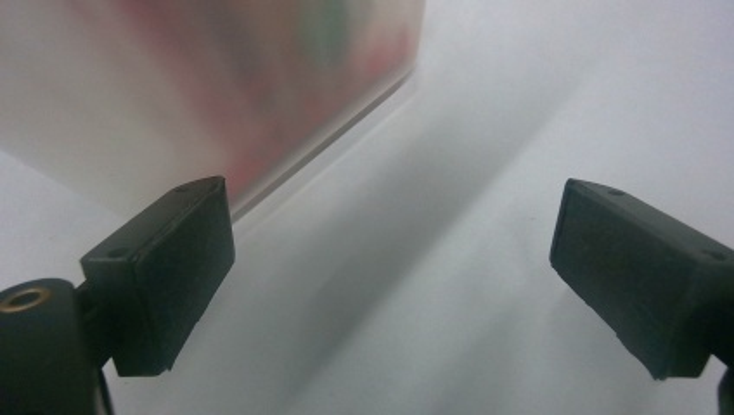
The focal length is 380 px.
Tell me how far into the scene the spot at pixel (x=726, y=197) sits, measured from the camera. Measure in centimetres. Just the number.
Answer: 12.2
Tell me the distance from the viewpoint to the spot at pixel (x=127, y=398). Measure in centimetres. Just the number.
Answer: 10.6
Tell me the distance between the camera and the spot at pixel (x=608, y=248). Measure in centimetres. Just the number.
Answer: 7.7
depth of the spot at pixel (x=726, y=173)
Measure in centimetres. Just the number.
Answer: 12.6
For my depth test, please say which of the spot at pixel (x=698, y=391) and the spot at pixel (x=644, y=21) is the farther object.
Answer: spot at pixel (x=644, y=21)
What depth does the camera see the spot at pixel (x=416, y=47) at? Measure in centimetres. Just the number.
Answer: 15.4
